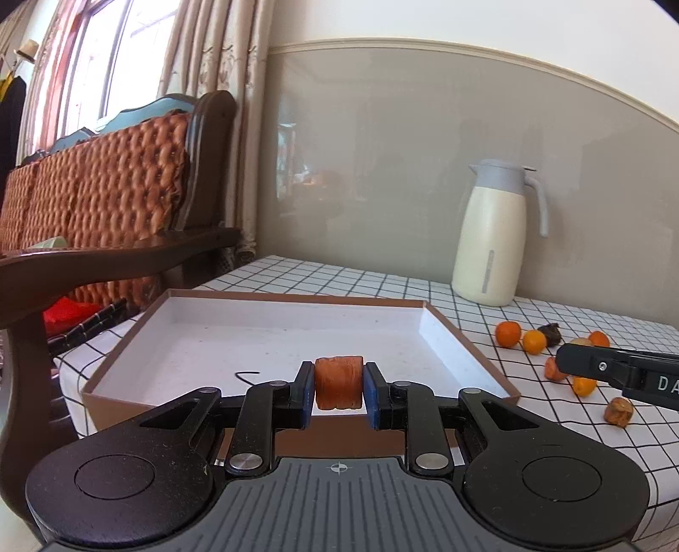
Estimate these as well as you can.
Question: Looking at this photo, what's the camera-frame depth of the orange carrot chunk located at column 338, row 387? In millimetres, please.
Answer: The orange carrot chunk located at column 338, row 387 sits about 128 mm away.

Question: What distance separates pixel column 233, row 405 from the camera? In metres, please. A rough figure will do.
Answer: Roughly 0.09 m.

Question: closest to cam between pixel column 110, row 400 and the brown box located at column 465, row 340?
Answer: Should be pixel column 110, row 400.

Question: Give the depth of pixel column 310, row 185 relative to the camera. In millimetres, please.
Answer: Close to 734 mm.

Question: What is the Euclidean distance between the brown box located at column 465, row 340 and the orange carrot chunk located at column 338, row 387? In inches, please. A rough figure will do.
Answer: I'd say 9 in.

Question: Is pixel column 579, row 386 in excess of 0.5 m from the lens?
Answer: nope

